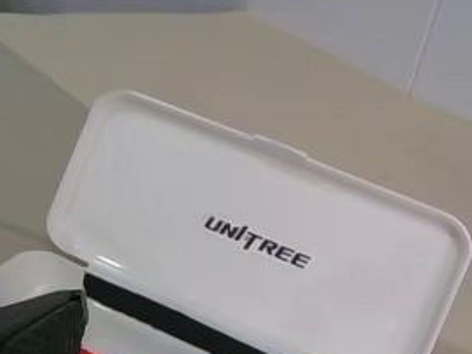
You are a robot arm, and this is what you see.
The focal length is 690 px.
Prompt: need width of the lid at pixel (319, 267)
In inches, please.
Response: I'd say 3.3 in.

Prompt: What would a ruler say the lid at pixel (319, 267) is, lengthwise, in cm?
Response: It's 18.0 cm long.

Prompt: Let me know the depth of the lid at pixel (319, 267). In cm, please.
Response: 29.3 cm from the camera.

